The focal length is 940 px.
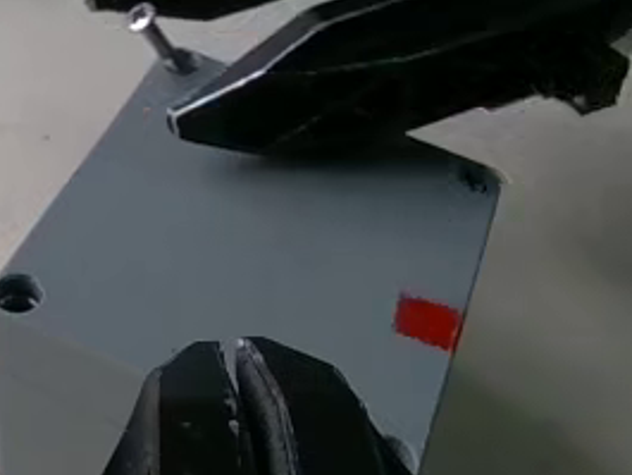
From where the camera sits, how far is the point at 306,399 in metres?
0.08

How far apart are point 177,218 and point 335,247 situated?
0.03m

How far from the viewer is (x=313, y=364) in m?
0.09

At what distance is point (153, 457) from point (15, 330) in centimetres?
7.6

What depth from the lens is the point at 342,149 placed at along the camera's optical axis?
6.72 inches

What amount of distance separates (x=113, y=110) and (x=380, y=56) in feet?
0.37

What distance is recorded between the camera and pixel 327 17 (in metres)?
0.16

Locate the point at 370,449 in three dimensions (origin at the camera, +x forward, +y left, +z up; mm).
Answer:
(74, -4, -16)

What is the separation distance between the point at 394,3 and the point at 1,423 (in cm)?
9.8

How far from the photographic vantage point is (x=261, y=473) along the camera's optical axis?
0.236 feet

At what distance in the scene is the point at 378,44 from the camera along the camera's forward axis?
0.16 metres

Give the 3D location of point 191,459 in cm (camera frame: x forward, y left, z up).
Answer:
(7.0, 0.9, -1.7)

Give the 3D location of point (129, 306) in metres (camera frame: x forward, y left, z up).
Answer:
(0.143, 0.028, -0.011)

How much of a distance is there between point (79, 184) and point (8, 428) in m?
0.05

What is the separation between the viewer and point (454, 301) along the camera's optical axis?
0.511 ft

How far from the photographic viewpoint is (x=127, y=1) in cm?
19.8

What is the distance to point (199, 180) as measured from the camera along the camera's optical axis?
0.16 metres
